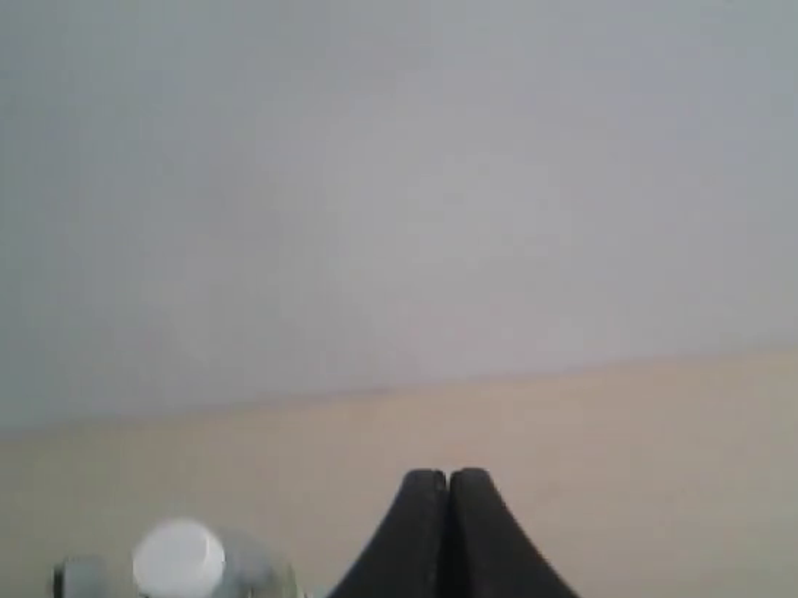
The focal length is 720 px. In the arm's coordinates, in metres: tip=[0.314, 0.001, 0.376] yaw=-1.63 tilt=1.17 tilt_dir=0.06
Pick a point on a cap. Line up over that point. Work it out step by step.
Cap: at (181, 560)
Spot straight below the gripper: below the image
Error right in the image ~ -0.170 m
Error up in the image ~ 0.104 m
Image right, in the arm's axes = (cos(yaw), sin(yaw)) = (cos(-1.63), sin(-1.63)) = (-0.059, -0.998)
Image up, in the arm's axes = (-sin(yaw), cos(yaw)) = (0.998, -0.059)
Move = error right * image right + error up * image up = -0.170 * (-0.059, -0.998) + 0.104 * (0.998, -0.059) = (0.114, 0.164) m
New position = tip + move = (0.314, 0.001) + (0.114, 0.164) = (0.428, 0.165) m
Length of the move = sqrt(0.114**2 + 0.164**2) = 0.200 m
Lined up before the move (within 0.02 m)? 0.200 >= 0.02, so no
